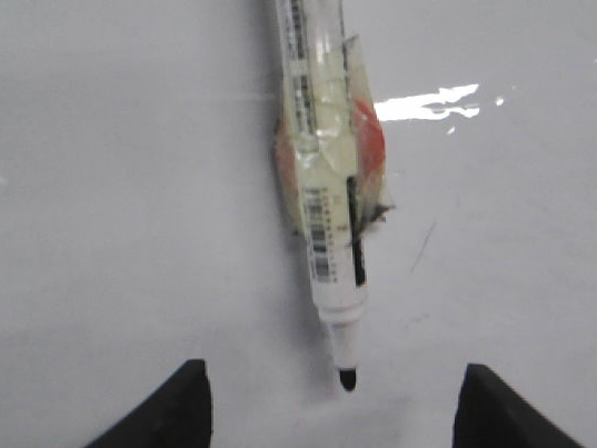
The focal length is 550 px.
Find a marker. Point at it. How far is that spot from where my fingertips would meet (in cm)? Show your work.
Where the fingertips would meet: at (333, 400), depth: about 11.6 cm
Marker: at (328, 186), depth: about 13.2 cm
Ahead = object depth - fingertip depth = 13.2 - 11.6 = 1.6 cm
Right of the fingertips: about -0.1 cm
Down from the fingertips: about -4.7 cm
Total distance = sqrt(ahead^2 + right^2 + down^2) = sqrt(1.6^2 + (-0.1)^2 + (-4.7)^2) = 5.0 cm
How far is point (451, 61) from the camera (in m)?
0.154
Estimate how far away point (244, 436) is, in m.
0.167
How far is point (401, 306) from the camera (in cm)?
16.6
